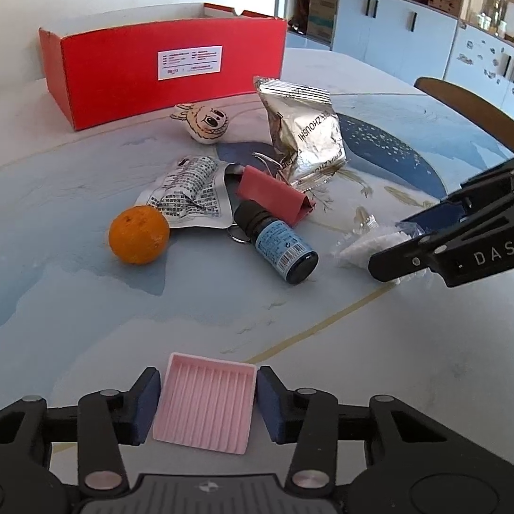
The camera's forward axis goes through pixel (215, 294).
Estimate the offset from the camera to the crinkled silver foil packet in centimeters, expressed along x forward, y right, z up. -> (25.4, 7.7, 12.3)
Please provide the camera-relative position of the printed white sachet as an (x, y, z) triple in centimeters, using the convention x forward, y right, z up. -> (23.7, -1.1, 6.4)
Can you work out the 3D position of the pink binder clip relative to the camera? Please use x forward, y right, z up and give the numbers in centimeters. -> (23.4, 4.4, 6.7)
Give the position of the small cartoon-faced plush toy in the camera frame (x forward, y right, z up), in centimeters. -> (29.6, -0.2, 15.2)
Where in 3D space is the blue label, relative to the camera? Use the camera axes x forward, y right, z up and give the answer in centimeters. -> (20.0, 4.1, 2.7)
